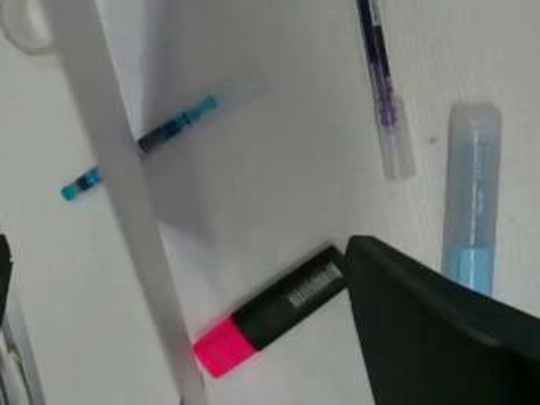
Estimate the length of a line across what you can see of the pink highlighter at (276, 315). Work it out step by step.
Real span ≈ 2.6 cm
Edge pixels: (260, 293), (287, 331)
Span in pixels = √((287 − 260)² + (331 − 293)²) = 47 px
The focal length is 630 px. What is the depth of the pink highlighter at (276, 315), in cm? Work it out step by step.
Depth = focal length × real span / span in pixels = 630 × 2.6 / 47 = 34.9 cm
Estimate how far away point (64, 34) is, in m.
0.374
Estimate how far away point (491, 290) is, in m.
0.334
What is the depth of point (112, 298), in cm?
39.3
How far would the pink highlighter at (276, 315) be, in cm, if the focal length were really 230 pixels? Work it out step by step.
Depth = focal length × real span / span in pixels = 230 × 2.6 / 47 = 12.7 cm
